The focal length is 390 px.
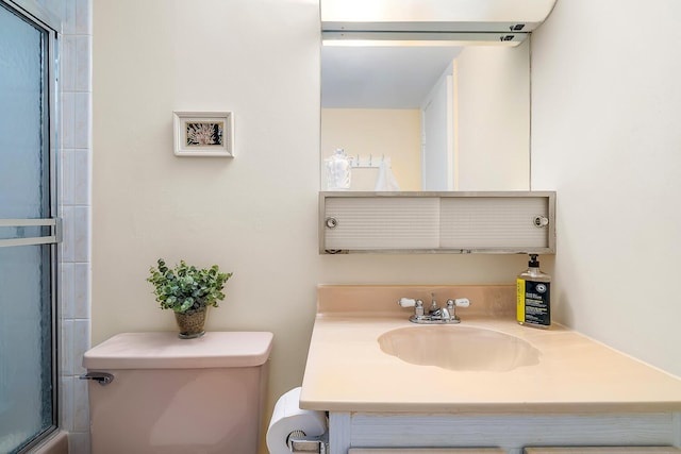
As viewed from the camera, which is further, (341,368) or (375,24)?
(375,24)

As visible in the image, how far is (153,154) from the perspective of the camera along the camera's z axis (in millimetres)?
1176

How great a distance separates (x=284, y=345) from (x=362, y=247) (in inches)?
15.6

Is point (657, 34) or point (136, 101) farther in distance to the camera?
point (136, 101)

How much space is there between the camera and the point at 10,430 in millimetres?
1012

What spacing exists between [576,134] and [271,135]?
0.84m

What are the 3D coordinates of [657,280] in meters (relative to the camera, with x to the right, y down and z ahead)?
(0.62, 0.10, 0.75)

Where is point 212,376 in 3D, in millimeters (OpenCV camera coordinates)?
(-333, 389, 1001)

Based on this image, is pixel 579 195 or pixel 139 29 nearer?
pixel 579 195

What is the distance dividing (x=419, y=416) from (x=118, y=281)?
99 cm

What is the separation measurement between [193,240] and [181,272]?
0.41 feet

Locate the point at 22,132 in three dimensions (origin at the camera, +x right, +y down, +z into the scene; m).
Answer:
(-0.87, -0.26, 1.06)

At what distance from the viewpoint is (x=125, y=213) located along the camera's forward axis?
3.87 ft

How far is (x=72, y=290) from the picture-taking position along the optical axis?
3.84ft

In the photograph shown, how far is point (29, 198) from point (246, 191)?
59cm

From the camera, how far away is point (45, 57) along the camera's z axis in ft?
3.71

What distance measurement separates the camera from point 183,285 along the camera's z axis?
1.05 m

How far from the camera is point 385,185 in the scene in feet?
3.84

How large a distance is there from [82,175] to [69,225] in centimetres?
16

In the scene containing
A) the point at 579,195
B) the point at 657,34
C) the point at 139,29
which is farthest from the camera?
the point at 139,29

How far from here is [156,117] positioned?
3.85 ft

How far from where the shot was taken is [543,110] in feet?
3.77

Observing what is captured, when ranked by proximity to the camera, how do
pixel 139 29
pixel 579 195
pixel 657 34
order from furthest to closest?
pixel 139 29
pixel 579 195
pixel 657 34
